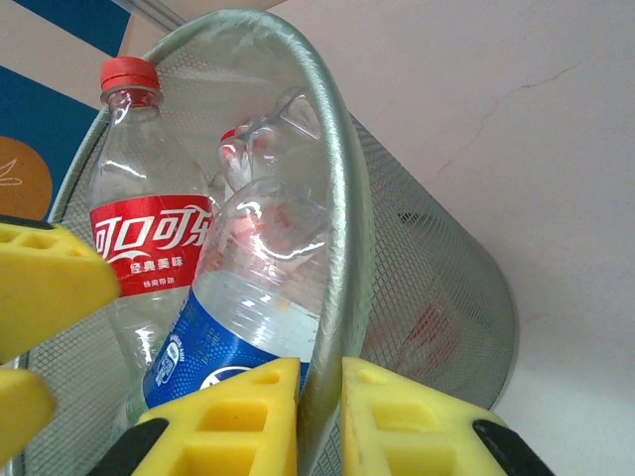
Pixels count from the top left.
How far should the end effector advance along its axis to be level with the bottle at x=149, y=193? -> 0.106 metres
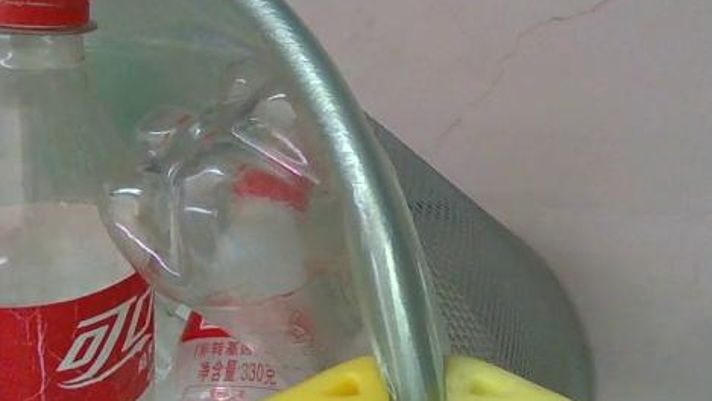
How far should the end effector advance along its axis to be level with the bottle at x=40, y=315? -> 0.047 metres
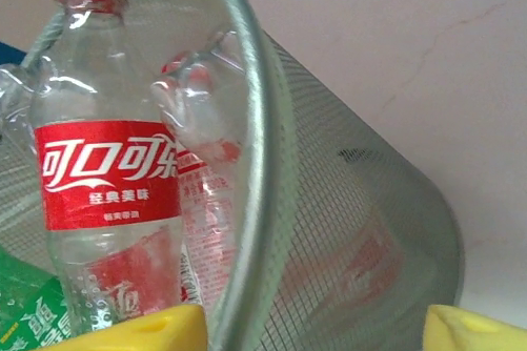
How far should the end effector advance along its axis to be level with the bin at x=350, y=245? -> 0.083 metres
